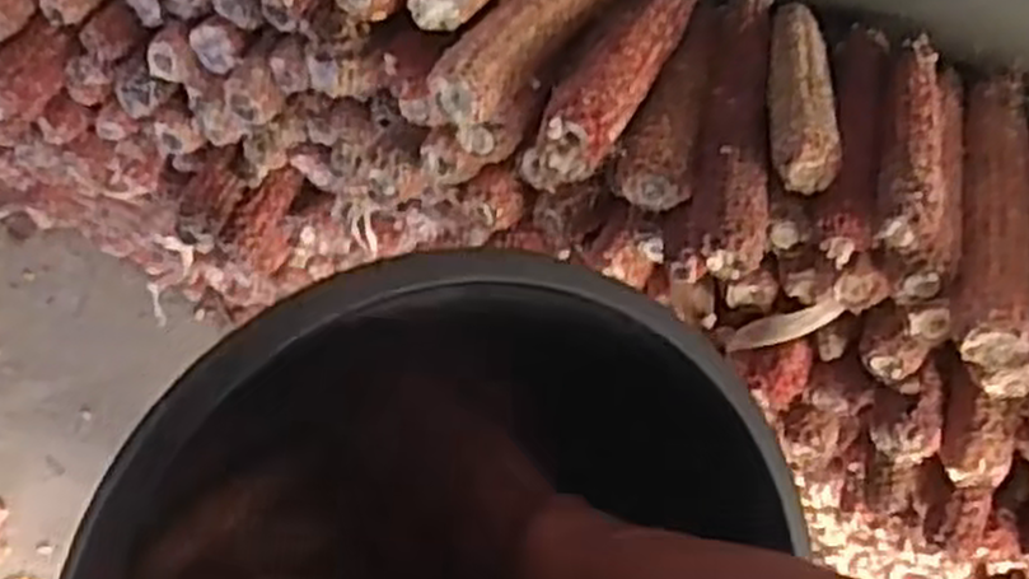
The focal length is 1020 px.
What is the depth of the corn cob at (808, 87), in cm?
44.5
